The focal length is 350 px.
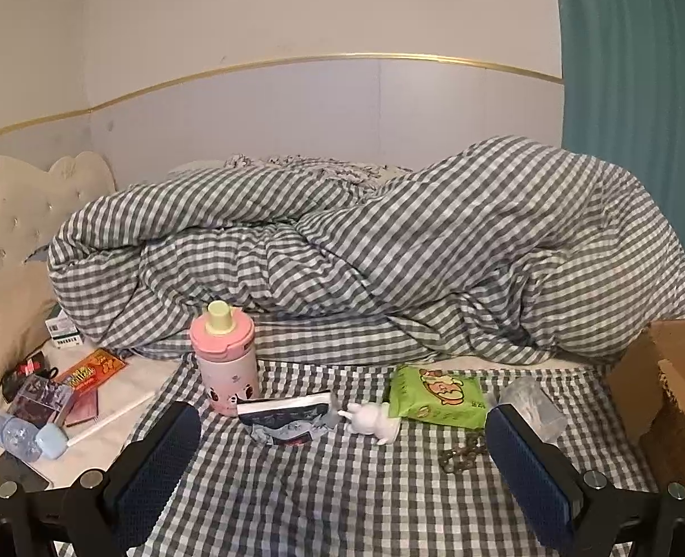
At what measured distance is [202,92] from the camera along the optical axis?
1.184 meters

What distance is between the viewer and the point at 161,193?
484mm

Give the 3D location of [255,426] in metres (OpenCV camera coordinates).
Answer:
(-0.107, 0.178, 0.385)

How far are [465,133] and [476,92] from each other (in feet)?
0.562

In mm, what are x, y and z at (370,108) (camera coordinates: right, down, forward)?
(103, -629, 1173)

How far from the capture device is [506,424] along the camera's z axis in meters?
0.090

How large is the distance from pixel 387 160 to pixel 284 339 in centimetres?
95.4

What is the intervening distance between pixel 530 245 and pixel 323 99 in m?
1.016

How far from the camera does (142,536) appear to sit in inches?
2.28

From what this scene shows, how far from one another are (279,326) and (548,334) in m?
0.418

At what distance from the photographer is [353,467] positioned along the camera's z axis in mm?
364

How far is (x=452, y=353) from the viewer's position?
529mm

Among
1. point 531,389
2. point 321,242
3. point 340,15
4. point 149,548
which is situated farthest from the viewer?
point 340,15

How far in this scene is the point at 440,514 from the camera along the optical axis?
0.971 ft

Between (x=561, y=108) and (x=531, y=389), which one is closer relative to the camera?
(x=531, y=389)

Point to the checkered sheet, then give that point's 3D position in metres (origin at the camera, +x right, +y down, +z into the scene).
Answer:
(356, 530), at (0.014, 0.254, 0.286)

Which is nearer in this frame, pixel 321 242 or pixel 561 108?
pixel 321 242

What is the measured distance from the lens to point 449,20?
0.976 metres
